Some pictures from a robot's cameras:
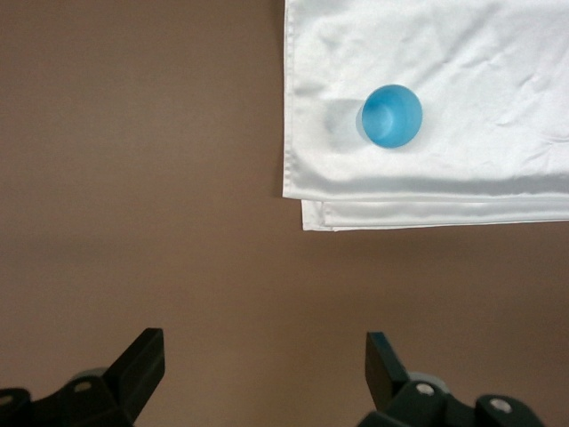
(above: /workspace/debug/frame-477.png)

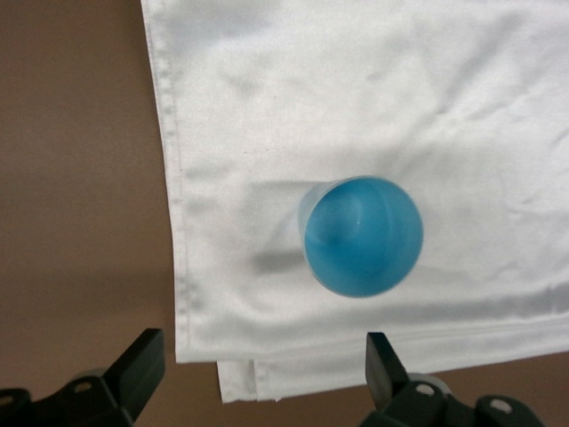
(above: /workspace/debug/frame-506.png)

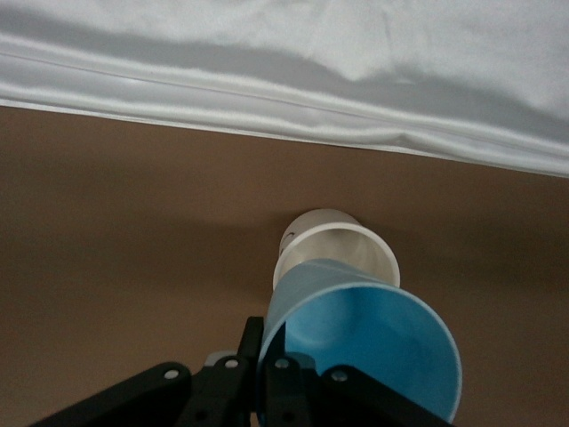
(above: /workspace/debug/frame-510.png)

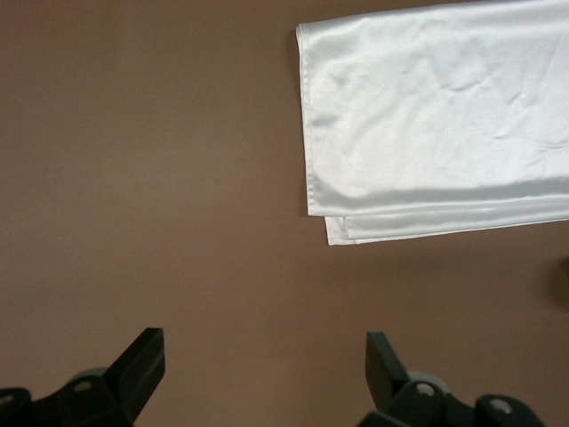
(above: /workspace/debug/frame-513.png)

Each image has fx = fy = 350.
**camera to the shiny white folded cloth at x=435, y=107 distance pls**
55.5 cm

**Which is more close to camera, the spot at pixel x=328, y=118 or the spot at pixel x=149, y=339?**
the spot at pixel x=149, y=339

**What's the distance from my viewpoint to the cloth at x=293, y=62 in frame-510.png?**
29.3 cm

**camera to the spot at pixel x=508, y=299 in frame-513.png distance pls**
58.2 cm

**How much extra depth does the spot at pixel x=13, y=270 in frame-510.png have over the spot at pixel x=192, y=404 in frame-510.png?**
24.7 cm

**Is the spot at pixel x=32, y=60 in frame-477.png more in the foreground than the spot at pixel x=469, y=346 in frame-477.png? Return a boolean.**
true

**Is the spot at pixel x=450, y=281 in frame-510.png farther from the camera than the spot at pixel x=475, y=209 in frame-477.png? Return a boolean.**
false

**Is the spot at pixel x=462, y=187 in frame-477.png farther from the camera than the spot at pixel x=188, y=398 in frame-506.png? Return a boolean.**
true

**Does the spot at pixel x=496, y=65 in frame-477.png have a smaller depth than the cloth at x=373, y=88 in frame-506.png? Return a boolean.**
false

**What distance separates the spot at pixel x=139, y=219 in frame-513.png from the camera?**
58.3 cm

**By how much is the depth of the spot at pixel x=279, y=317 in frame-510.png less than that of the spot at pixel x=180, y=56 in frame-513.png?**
42.6 cm

